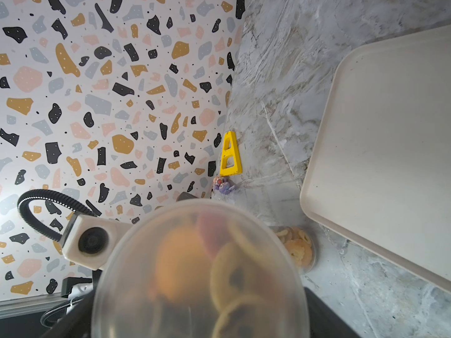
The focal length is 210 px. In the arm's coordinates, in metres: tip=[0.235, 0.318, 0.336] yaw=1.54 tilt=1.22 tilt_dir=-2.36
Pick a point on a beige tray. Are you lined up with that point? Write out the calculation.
Beige tray: at (403, 185)
Going straight down, the gripper lands at: (201, 299)
Error right in the picture ≈ -0.031 m (measured in the arm's xy plane; from this camera angle, the point appears right of the landing spot)
Error up in the picture ≈ 0.087 m
Picture right, in the arm's axes = (cos(yaw), sin(yaw)) = (cos(1.54), sin(1.54)) = (0.031, 1.000)
Picture up, in the arm's axes = (-sin(yaw), cos(yaw)) = (-1.000, 0.031)
Move = error right × picture right + error up × picture up = -0.031 × (0.031, 1.000) + 0.087 × (-1.000, 0.031) = (-0.088, -0.028) m
New position = tip + move = (0.235, 0.318) + (-0.088, -0.028) = (0.147, 0.290) m
Distance to move = √((-0.088)² + (-0.028)²) = 0.092 m
Lined up (within 0.02 m)? 0.092 ≥ 0.02, so no
